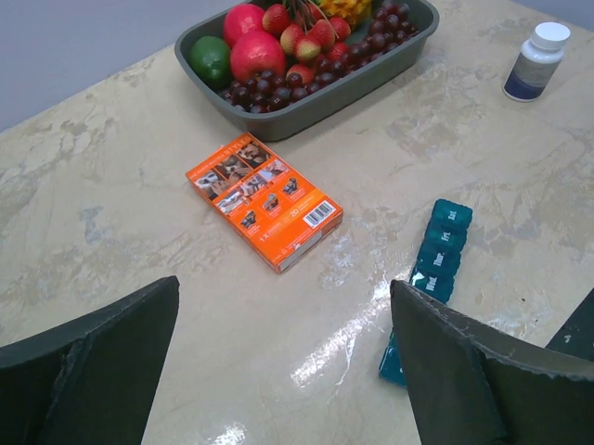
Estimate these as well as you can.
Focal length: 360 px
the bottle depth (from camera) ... 44 centimeters.
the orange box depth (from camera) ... 41 centimeters.
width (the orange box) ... 10 centimeters.
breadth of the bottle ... 5 centimeters.
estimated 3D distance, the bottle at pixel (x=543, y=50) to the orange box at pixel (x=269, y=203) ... 38 centimeters.
